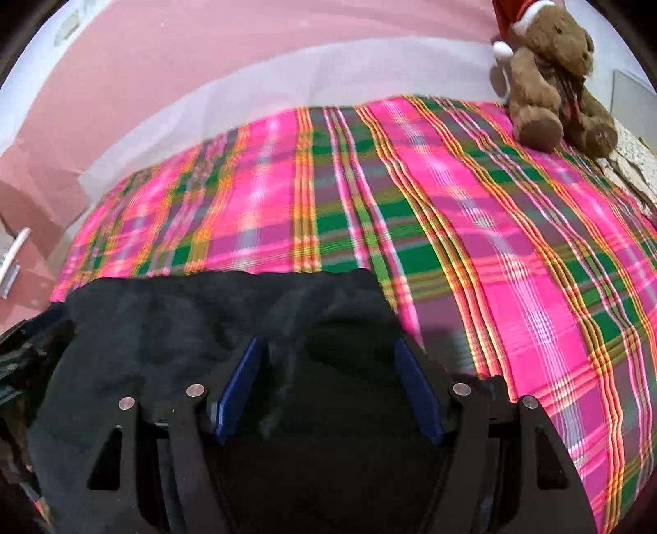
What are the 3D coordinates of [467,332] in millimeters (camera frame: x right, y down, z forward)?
(110, 44, 173)

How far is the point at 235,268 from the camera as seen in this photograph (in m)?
0.270

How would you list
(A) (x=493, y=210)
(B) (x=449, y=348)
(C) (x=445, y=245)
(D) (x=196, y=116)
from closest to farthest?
(B) (x=449, y=348)
(C) (x=445, y=245)
(A) (x=493, y=210)
(D) (x=196, y=116)

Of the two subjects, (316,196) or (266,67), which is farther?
(266,67)

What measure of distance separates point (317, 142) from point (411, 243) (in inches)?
11.29

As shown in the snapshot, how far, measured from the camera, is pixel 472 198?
268 mm

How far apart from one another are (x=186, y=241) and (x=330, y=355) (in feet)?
0.977

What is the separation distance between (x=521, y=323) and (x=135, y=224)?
0.604 meters

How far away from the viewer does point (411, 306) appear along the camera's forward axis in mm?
201

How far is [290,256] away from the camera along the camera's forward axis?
26.5 centimetres

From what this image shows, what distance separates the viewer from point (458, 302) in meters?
0.191

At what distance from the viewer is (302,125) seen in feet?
1.542

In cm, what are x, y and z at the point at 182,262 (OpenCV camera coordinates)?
(-19.0, -1.8, 29.6)

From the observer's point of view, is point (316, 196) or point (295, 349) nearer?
point (295, 349)

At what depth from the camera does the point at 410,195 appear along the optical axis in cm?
28.5

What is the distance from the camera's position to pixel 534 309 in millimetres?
168

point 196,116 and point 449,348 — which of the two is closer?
point 449,348

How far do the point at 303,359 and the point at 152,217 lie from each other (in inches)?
17.53

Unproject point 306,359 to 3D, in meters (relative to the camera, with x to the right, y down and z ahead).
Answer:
(-0.010, 0.041, 0.120)

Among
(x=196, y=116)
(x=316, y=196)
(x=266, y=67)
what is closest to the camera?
(x=316, y=196)

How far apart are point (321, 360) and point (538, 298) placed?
0.205 metres

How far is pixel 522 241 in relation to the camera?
0.214 metres

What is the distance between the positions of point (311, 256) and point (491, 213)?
0.710 ft
